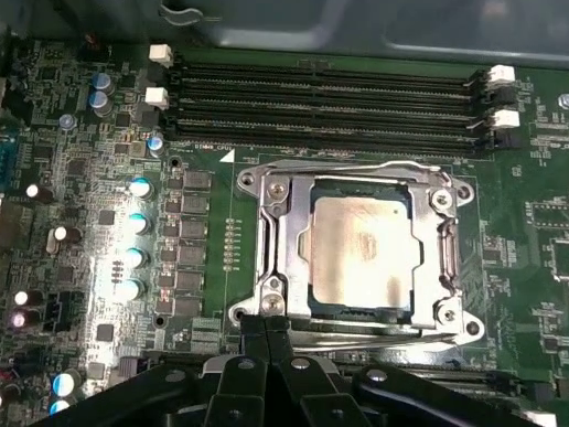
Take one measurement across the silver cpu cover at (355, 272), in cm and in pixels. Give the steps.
Physical size ≈ 7.4 cm
Opposite edges: (355, 347), (357, 166)
Apparent size = √((357 − 355)² + (347 − 166)²) = 181 px
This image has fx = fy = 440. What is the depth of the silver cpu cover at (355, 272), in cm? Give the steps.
Depth = focal length × physical size ÷ apparent size = 440 × 7.4 ÷ 181 = 18.0 cm
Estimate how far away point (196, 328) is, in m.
0.17
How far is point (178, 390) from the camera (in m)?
0.10
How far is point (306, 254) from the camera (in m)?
0.18
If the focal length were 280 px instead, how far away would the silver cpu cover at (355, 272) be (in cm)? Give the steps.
Depth = focal length × physical size ÷ apparent size = 280 × 7.4 ÷ 181 = 11.4 cm
